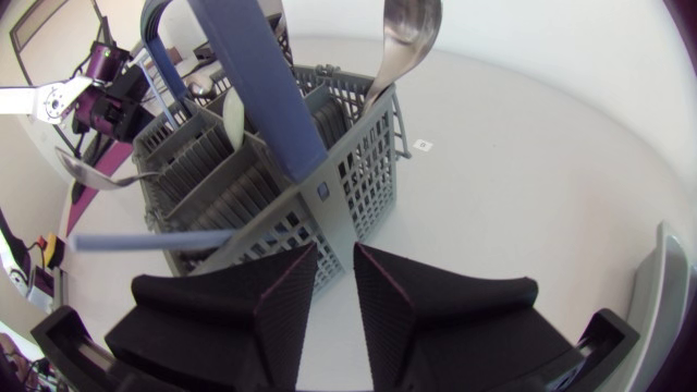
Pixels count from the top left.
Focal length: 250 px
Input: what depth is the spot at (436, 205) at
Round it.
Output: 21 centimetres or so.
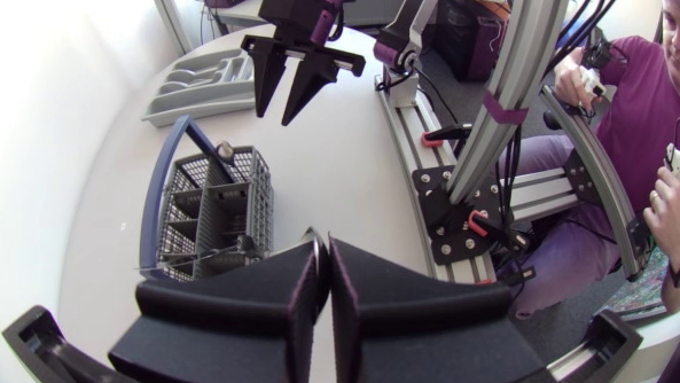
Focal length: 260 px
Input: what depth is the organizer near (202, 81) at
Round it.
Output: 64 centimetres or so.
